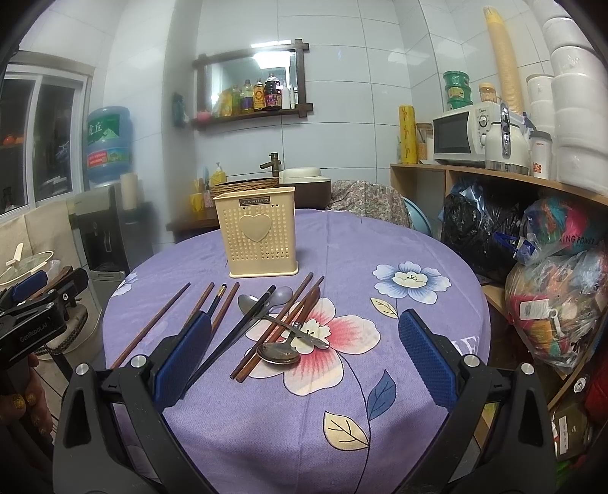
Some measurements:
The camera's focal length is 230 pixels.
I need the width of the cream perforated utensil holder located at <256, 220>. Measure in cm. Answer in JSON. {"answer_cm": 13.1}
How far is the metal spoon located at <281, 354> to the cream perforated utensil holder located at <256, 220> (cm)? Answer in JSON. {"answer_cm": 23.6}
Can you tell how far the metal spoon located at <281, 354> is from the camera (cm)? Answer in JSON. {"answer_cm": 22.5}
